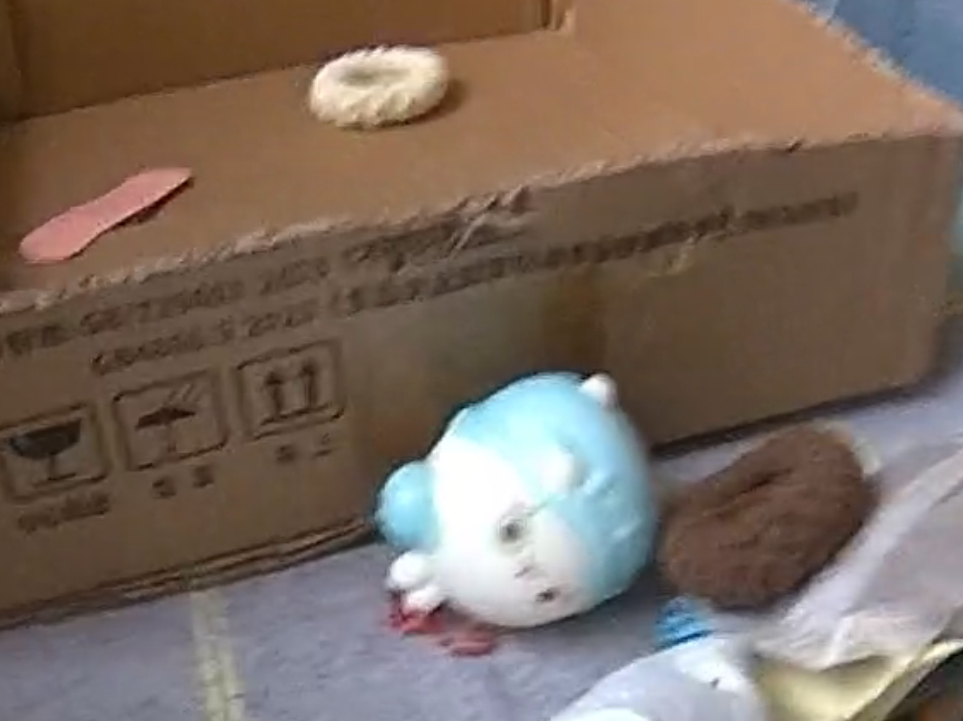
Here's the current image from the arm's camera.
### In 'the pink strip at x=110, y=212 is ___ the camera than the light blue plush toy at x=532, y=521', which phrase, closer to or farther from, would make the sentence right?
farther from

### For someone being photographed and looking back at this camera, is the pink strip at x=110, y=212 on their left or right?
right

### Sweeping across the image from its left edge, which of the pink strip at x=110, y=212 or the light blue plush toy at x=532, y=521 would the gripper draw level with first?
the pink strip

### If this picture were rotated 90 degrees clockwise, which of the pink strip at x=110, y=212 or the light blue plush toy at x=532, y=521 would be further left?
the light blue plush toy

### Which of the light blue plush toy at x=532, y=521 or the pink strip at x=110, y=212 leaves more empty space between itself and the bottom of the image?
the pink strip

